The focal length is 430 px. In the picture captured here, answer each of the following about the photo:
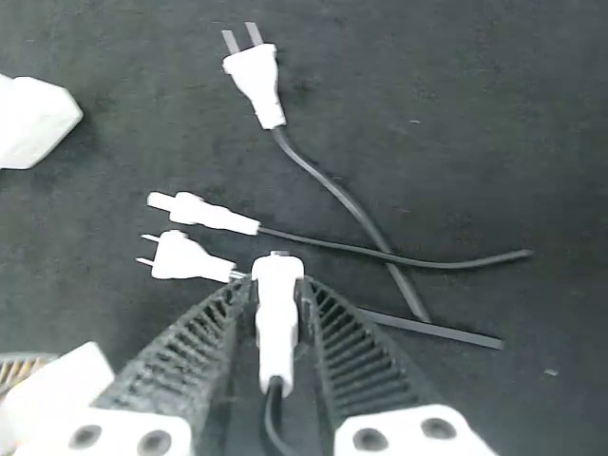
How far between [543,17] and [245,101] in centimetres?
14.5

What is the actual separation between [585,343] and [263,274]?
154mm

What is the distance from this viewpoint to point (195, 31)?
0.744ft

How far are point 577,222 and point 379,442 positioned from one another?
0.17 metres

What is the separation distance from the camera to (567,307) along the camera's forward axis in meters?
0.19

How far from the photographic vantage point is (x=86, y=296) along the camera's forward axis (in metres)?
0.23

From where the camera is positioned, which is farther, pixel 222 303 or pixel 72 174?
pixel 72 174

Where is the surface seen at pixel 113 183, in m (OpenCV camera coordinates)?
(-0.098, -0.021, 0.230)

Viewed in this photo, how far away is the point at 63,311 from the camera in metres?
0.23

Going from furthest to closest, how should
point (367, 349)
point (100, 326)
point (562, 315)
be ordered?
point (100, 326) > point (562, 315) > point (367, 349)

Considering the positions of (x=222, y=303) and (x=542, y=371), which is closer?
(x=222, y=303)

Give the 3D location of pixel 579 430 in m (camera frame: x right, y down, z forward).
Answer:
(0.124, 0.092, 0.188)

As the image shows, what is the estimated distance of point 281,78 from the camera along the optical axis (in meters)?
0.22

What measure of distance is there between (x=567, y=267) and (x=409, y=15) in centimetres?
13.8

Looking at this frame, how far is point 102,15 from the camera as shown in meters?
0.24

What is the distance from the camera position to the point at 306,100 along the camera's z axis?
0.21 meters

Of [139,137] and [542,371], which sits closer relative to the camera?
[542,371]

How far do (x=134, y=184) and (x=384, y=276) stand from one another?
137 mm

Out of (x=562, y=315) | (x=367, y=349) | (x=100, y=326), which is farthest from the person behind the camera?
(x=100, y=326)

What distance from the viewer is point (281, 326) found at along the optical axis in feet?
0.38

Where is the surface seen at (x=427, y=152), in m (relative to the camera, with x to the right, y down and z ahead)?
(0.061, -0.033, 0.204)

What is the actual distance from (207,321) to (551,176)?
0.17 m

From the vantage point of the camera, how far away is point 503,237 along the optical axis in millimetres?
197
